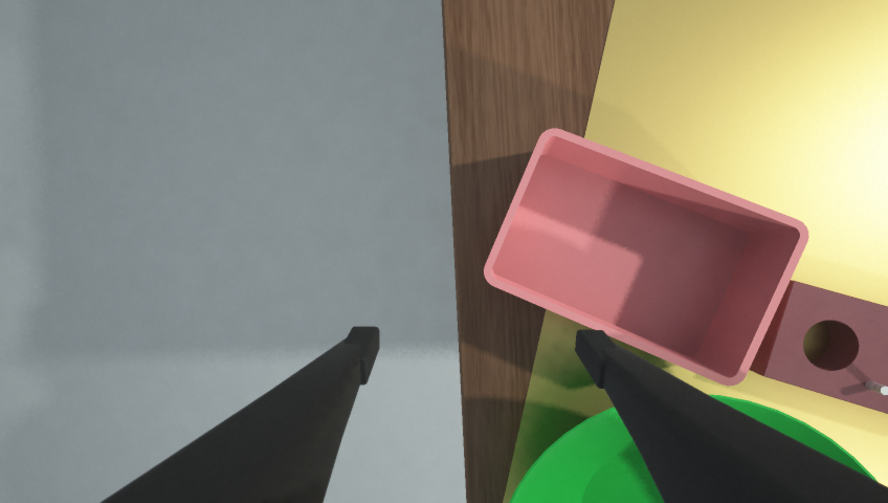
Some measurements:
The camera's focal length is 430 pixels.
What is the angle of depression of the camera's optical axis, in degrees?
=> about 83°
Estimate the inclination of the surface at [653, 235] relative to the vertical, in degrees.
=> about 90°
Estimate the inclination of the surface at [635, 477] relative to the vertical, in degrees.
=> about 90°
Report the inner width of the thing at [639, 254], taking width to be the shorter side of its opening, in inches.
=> about 3.3 inches
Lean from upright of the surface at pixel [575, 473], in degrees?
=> about 45°
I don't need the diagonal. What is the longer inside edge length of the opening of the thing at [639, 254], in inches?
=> about 5.3 inches
